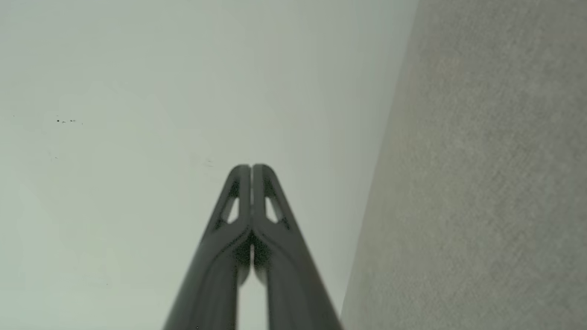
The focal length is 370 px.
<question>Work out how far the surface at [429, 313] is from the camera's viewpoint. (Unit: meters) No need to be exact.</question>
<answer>0.29</answer>
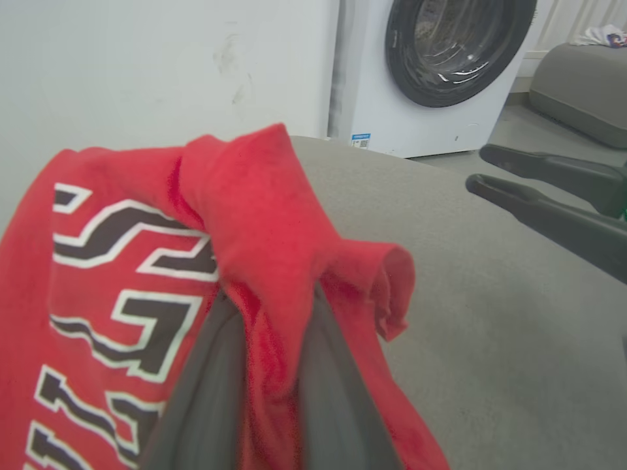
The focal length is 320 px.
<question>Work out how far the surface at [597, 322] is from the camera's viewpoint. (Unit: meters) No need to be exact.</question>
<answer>0.30</answer>
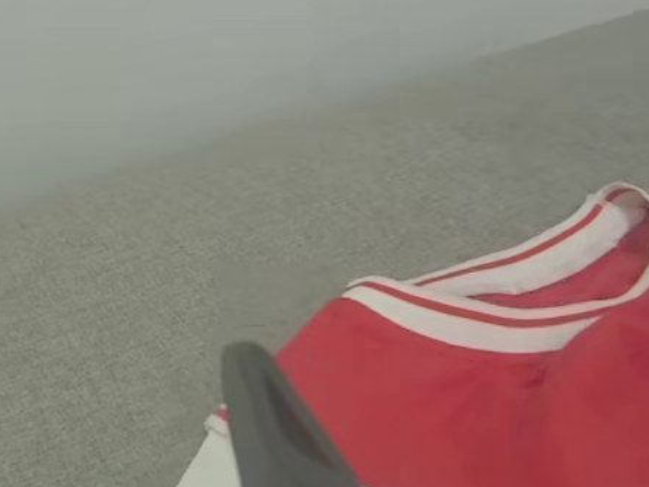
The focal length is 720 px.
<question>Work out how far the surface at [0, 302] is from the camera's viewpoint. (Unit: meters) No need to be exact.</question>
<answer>0.29</answer>
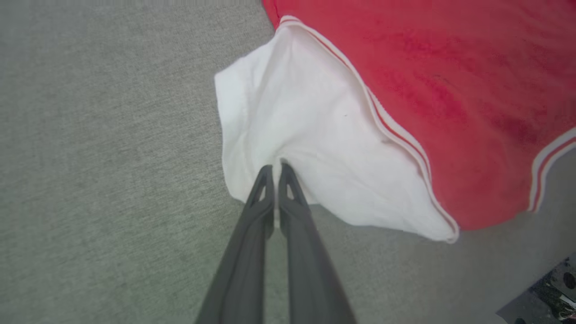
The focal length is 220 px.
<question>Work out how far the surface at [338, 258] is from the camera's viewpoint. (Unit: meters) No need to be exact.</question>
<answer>0.12</answer>
